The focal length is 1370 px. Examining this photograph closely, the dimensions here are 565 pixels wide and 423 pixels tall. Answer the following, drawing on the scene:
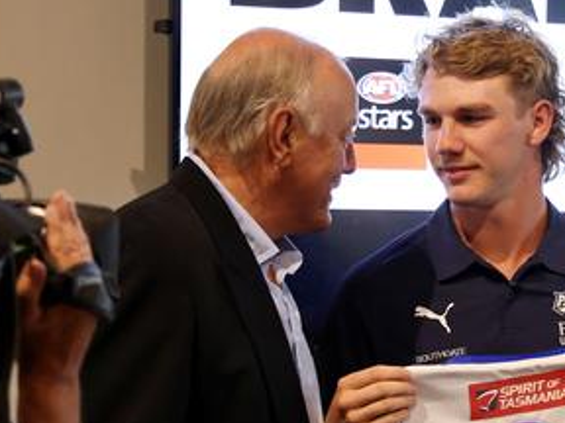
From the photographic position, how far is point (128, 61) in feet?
10.1

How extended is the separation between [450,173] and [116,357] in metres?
0.85

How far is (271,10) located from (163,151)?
0.42 metres

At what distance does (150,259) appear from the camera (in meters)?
1.94

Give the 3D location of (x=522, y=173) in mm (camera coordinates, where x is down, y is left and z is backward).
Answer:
(-71, -444, -2509)

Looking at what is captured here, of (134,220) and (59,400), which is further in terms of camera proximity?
(134,220)

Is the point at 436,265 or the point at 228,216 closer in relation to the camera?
the point at 228,216

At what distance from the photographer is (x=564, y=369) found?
2.33m

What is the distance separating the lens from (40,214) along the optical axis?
124cm

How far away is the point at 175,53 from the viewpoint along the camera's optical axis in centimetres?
286

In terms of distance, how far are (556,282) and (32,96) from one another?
4.01 feet

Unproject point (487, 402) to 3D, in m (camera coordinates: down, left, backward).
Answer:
(0.33, -0.35, -2.32)

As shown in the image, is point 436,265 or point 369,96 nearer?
point 436,265

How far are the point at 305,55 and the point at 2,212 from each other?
1.13 metres

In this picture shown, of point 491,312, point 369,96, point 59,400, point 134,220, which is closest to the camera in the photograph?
point 59,400

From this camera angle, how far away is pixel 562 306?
2.42 metres

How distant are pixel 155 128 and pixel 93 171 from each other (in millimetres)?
176

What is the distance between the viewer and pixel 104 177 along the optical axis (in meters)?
3.05

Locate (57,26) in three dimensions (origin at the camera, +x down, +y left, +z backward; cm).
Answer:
(-40, 48, -301)

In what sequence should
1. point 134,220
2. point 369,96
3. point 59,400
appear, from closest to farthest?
point 59,400, point 134,220, point 369,96

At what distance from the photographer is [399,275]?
97.3 inches

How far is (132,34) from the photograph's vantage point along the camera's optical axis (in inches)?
121

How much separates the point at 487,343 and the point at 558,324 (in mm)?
134
